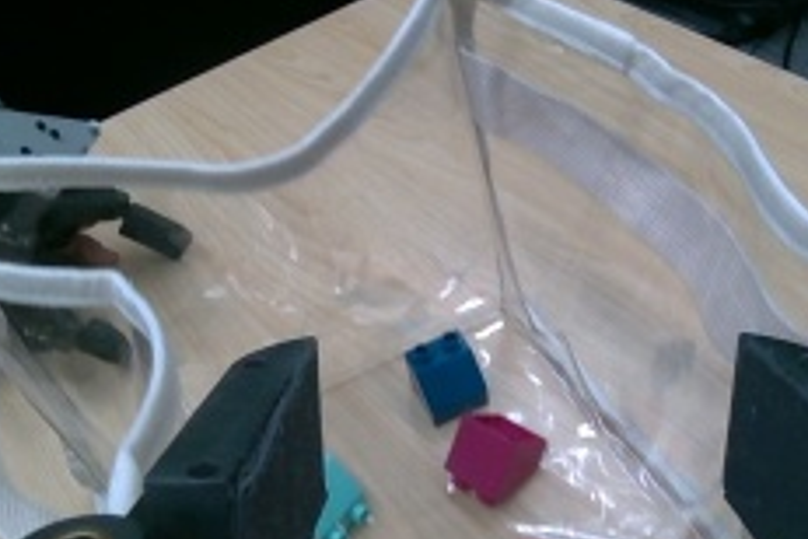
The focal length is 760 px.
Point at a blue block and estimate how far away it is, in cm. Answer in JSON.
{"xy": [445, 376], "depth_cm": 38.0}
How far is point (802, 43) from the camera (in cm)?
175.4
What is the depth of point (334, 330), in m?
0.439
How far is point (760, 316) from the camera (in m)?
0.215
